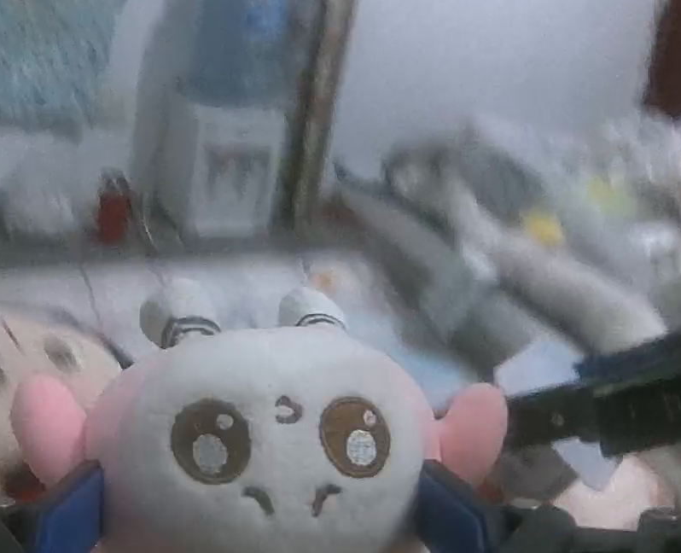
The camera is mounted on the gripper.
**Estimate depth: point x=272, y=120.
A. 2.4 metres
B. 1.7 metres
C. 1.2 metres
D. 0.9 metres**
B

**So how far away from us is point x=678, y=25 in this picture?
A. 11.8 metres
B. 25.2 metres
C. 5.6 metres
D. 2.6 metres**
D

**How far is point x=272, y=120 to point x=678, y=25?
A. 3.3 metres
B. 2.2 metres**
B

